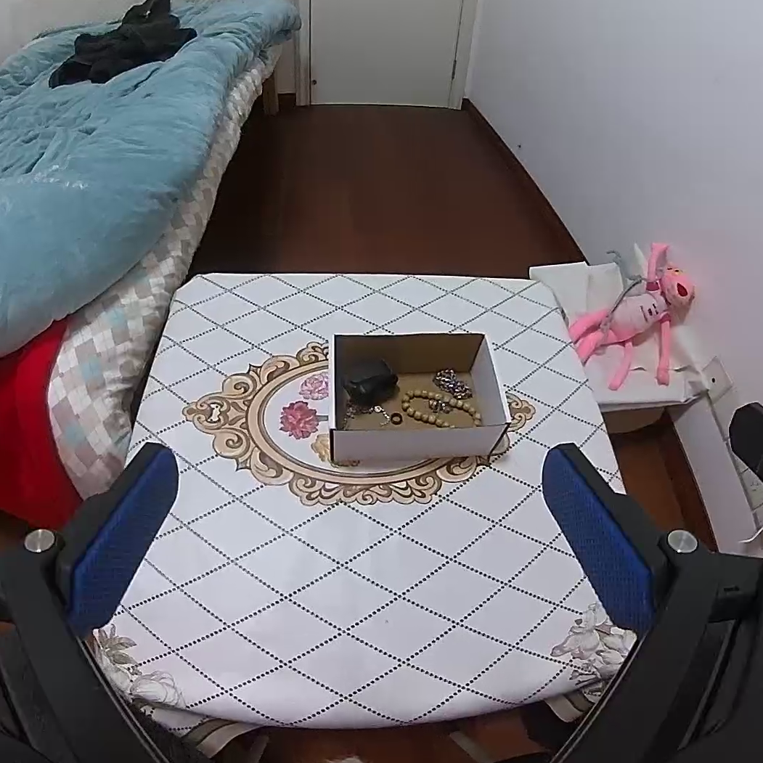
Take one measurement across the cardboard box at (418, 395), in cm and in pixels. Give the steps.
Actual size ≈ 13.7 cm
Endpoints: (418, 333), (420, 461)
Apparent size = √((420 - 418)² + (461 - 333)²) = 128 px
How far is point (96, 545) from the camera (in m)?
0.066
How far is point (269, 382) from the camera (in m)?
0.506
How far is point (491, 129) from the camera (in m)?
1.939
